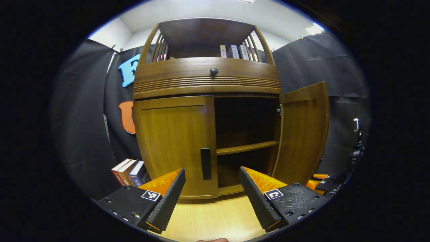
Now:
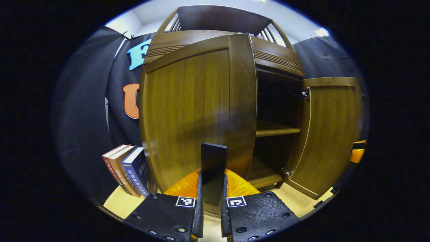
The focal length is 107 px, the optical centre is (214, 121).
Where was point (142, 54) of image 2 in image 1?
[133, 71]
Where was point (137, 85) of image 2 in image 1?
[131, 103]
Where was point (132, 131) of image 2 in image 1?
[131, 145]
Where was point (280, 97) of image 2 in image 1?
[259, 111]
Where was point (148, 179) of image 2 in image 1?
hidden
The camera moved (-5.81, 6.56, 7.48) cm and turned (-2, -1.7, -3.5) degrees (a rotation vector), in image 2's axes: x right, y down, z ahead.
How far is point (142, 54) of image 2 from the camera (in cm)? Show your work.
Same point in image 1: (133, 71)
Lens distortion: too large to triangulate
Estimated depth ~ 53.2 cm
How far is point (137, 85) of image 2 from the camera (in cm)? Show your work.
Same point in image 1: (131, 103)
Lens distortion: too large to triangulate
Estimated depth ~ 56.8 cm
